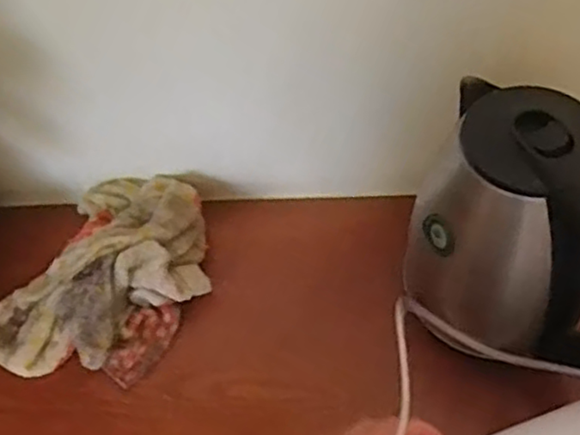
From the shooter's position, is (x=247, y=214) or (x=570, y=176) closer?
(x=570, y=176)

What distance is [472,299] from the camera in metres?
0.513

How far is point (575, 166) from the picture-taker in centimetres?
40.7

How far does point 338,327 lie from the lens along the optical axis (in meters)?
0.593

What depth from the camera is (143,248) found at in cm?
60.2

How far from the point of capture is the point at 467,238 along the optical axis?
47.7cm

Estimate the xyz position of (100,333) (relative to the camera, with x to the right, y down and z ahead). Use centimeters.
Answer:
(-16.1, 9.9, 58.1)

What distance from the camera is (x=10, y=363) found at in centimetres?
59.7

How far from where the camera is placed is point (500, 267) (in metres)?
0.480

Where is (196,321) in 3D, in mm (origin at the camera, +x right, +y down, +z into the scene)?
(-85, 94, 616)

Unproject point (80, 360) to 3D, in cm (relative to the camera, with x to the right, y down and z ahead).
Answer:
(-17.9, 12.2, 58.5)

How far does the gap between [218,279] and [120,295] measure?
0.091 meters

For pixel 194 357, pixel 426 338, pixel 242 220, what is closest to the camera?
pixel 426 338

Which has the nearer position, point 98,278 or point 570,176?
point 570,176

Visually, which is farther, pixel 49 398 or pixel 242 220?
pixel 242 220

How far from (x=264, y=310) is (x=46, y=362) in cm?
19.2

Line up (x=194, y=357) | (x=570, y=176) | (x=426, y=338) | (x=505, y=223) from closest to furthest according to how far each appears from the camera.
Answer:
(x=570, y=176) < (x=505, y=223) < (x=426, y=338) < (x=194, y=357)

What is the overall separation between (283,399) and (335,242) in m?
0.163

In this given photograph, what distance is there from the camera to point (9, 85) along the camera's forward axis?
64.4cm

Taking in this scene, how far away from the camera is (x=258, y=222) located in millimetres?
674

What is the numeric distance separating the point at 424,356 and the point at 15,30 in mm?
459

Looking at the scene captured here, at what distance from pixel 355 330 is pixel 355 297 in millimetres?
34

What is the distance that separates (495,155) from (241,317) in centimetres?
29.3
